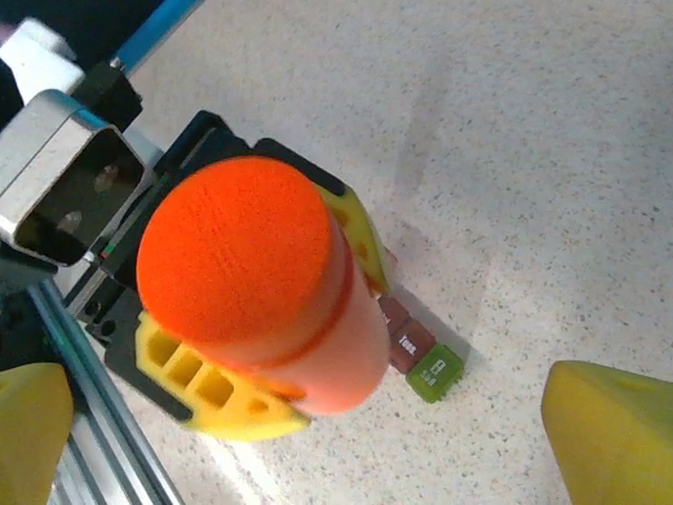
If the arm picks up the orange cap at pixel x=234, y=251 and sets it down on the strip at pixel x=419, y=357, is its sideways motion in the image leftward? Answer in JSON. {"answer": "no"}
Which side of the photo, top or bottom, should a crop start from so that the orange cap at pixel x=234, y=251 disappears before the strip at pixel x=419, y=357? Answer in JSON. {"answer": "top"}
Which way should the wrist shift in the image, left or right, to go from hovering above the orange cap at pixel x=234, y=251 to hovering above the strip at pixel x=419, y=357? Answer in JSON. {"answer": "right"}
